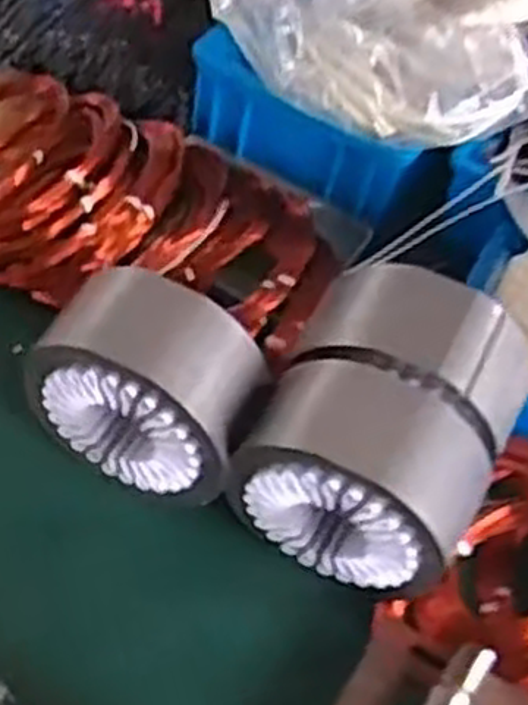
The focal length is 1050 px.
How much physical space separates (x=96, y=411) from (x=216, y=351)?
94 millimetres

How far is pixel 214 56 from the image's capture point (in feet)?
2.925

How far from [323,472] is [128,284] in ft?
0.582

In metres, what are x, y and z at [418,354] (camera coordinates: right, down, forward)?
(0.094, 0.003, 0.672)

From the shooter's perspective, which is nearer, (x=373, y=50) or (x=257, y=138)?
(x=373, y=50)

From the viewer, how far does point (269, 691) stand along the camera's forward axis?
74.3 cm

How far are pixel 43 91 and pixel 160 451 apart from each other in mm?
395

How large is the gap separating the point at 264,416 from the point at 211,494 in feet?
0.234

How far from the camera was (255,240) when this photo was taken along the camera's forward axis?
34.51 inches

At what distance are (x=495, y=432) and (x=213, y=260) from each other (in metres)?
0.302

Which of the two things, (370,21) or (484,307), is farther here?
(370,21)

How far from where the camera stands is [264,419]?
2.173 feet

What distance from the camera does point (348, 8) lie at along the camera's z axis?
85.1cm

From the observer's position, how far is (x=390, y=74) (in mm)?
823

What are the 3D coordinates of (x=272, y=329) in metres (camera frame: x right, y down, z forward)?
(0.005, -0.016, 0.834)

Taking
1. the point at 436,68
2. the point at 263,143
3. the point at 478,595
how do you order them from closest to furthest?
the point at 478,595 → the point at 436,68 → the point at 263,143

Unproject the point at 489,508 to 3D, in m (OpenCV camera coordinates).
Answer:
(0.154, 0.109, 0.737)

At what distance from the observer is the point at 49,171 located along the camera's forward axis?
879 mm

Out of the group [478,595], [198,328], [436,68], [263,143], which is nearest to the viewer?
[198,328]

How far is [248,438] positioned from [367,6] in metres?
0.372

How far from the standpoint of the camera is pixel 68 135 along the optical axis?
0.891 meters

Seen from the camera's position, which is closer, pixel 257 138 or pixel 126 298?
pixel 126 298

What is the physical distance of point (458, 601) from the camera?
2.336 feet
